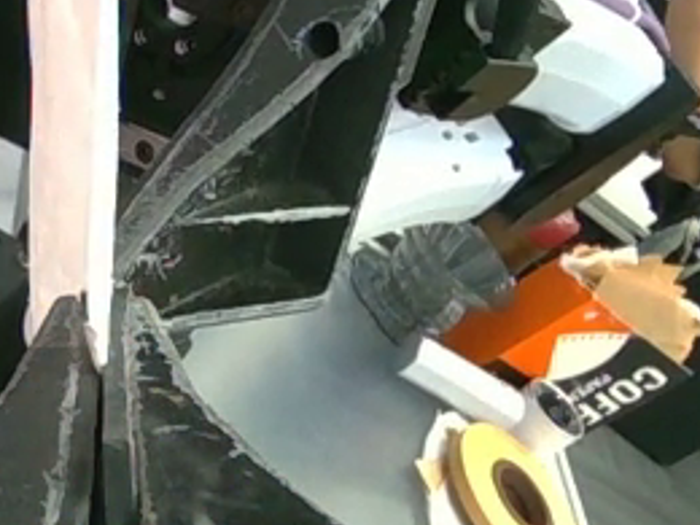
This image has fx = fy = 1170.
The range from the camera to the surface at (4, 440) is 93 mm.
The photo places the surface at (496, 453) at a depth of 870 mm.
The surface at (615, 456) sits 3295 mm from the camera.
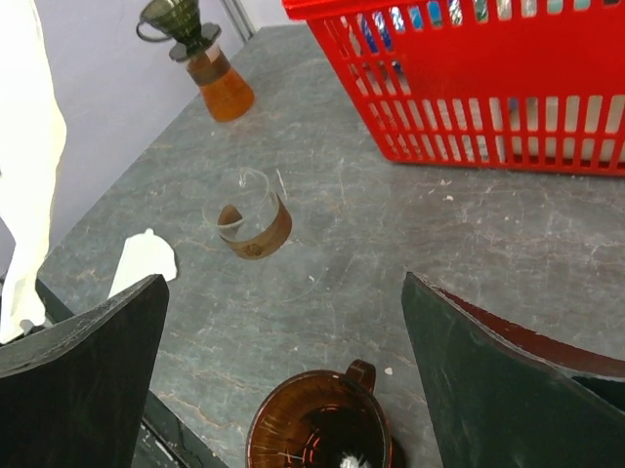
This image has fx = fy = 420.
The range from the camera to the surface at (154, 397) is 465 mm.
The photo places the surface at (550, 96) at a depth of 356 mm.
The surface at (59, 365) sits 76 mm from the camera.
